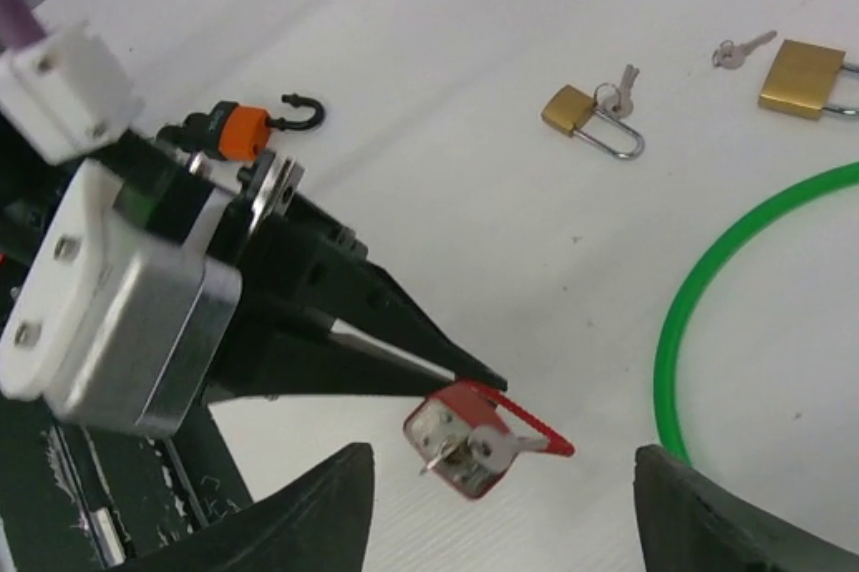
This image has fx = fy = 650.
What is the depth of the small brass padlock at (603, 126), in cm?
44.6
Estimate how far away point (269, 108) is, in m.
0.52
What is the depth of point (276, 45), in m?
0.54
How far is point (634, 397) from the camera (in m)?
0.38
